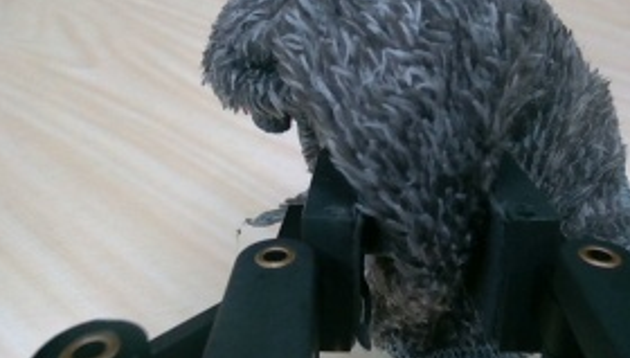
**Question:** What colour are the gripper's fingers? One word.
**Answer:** Black

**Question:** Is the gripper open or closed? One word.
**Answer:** Open

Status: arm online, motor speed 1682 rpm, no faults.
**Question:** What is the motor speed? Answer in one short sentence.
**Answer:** The motor speed is 1682 rpm.

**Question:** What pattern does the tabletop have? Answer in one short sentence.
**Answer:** It has a streaky wood-grain pattern.

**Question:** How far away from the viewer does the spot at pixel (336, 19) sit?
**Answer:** 74 mm

